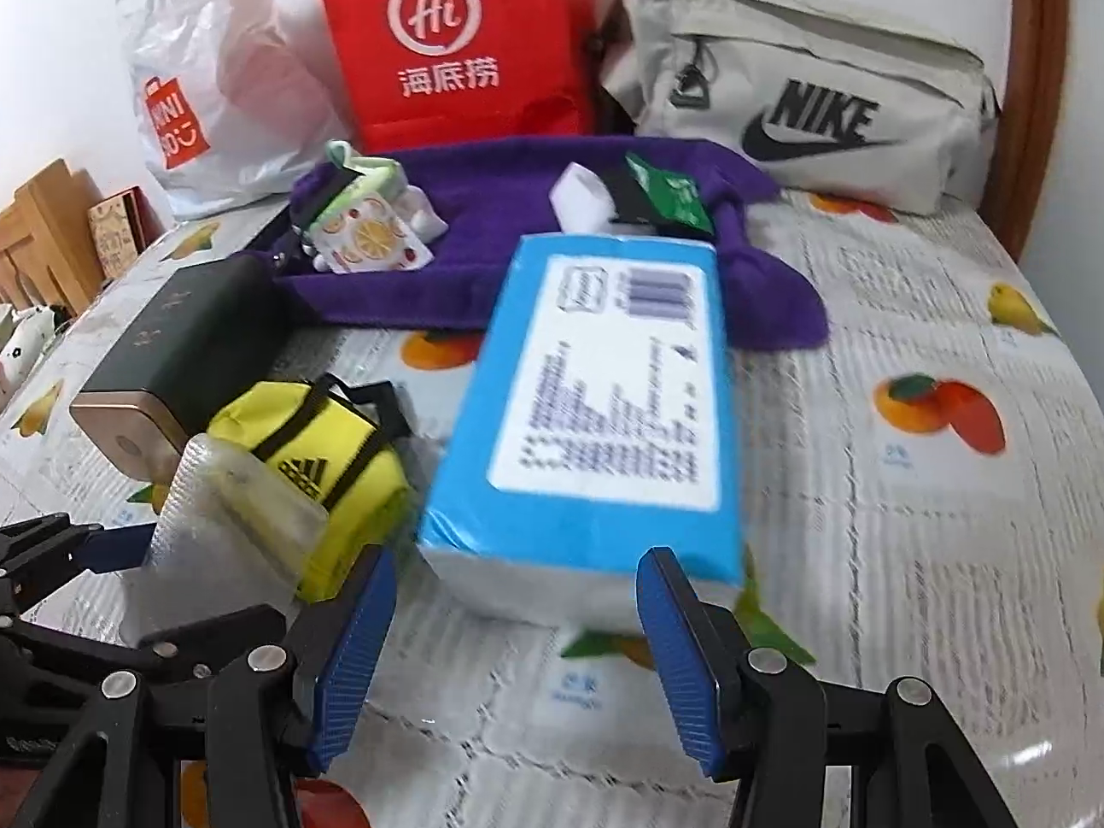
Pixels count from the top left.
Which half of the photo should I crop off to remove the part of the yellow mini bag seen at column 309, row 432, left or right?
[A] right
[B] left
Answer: B
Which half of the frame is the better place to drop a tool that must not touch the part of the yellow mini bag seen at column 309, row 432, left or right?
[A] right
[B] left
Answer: A
